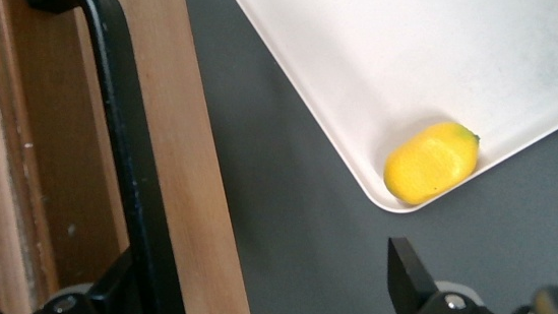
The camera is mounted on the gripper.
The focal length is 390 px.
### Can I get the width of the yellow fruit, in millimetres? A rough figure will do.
48 millimeters

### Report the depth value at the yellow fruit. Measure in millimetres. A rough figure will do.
306 millimeters

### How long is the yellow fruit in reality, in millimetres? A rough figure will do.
80 millimeters

